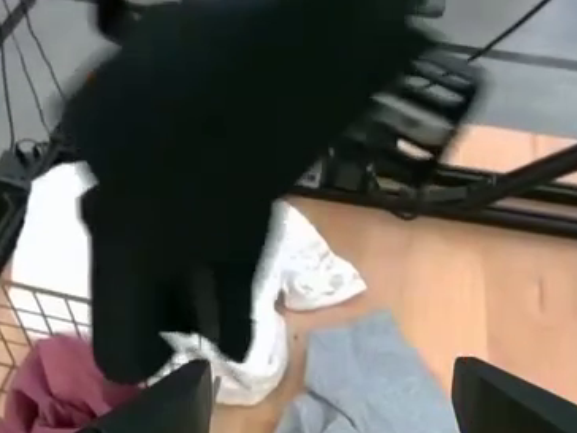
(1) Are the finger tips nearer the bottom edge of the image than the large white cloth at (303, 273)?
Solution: yes
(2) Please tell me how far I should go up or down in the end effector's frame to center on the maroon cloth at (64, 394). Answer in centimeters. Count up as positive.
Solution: -16.3
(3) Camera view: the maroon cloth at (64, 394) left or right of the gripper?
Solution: left
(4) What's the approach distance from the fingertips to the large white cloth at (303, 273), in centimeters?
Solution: 42.8
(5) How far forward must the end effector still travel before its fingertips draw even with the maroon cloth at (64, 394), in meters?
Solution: 0.253
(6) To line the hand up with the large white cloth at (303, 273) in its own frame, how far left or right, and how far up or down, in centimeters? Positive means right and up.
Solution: (1.2, -12.1)
